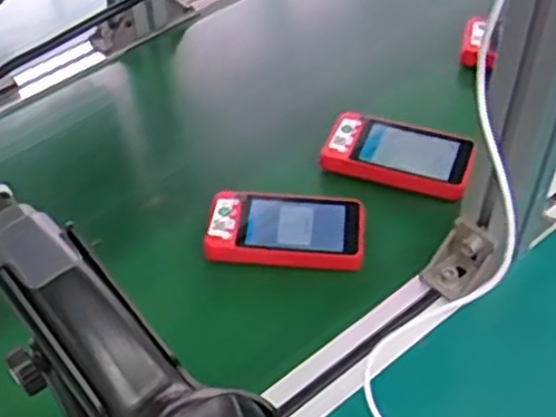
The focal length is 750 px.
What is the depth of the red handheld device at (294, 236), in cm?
59.0
